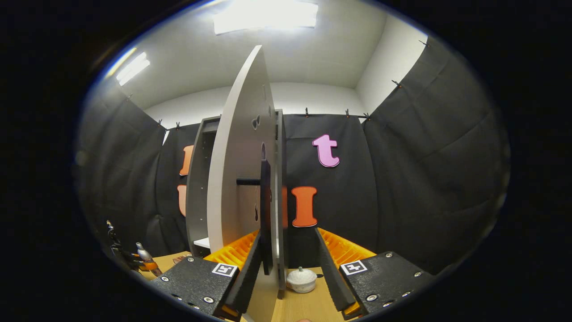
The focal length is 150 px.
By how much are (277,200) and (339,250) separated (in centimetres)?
35.5

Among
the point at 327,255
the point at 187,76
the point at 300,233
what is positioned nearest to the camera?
the point at 327,255

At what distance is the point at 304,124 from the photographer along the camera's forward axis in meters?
1.019

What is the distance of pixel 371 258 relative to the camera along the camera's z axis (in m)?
0.063

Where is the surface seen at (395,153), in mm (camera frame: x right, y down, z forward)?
(661, -76, 689)

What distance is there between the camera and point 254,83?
0.207m

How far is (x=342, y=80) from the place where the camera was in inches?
74.93

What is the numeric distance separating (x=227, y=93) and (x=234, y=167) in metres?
2.202

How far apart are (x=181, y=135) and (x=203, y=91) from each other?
56.92 inches

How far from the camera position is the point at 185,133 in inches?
39.55

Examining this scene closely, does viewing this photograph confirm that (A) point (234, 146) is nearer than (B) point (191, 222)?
Yes

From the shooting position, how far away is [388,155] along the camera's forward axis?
0.761m

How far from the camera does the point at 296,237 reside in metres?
0.735

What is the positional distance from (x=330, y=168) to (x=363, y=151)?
296 millimetres

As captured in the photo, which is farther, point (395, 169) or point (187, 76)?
point (187, 76)

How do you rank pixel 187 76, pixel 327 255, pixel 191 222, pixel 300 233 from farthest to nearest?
pixel 187 76, pixel 300 233, pixel 191 222, pixel 327 255

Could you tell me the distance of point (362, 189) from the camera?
2.680 ft

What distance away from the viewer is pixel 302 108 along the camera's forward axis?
1.800 metres

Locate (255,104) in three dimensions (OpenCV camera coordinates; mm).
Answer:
(-55, -119, 227)

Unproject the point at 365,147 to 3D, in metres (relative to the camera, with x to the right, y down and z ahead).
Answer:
(0.565, -0.137, 0.916)

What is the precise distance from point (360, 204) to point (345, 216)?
5.16 inches

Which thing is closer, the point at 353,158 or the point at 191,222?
the point at 191,222

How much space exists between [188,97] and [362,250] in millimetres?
2804
